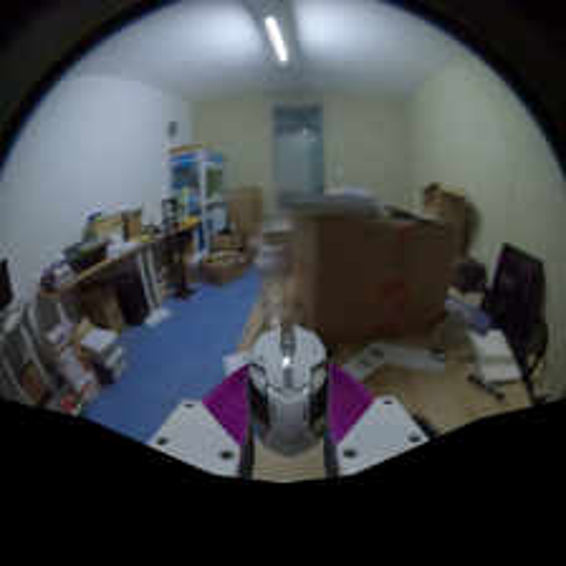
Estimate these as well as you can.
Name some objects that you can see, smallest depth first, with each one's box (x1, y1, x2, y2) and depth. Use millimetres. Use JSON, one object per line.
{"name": "wooden desk", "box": [238, 303, 531, 480], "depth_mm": 314}
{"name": "large cardboard box", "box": [291, 215, 457, 344], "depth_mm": 466}
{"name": "white paper sheet", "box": [222, 351, 250, 376], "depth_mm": 488}
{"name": "large cardboard box", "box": [78, 283, 126, 336], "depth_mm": 1465}
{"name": "large cardboard box", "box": [422, 182, 467, 250], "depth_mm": 1622}
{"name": "large cardboard box", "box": [121, 210, 144, 240], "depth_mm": 1914}
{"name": "wooden desk", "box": [35, 220, 200, 321], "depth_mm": 1961}
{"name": "white paper sheet", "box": [144, 308, 172, 326], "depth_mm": 2057}
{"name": "large cardboard box", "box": [200, 253, 245, 286], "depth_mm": 2595}
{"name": "white shelving unit", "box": [169, 149, 227, 260], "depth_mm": 2866}
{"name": "large cardboard box", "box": [210, 230, 243, 250], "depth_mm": 3072}
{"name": "large cardboard box", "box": [225, 187, 263, 232], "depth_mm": 3121}

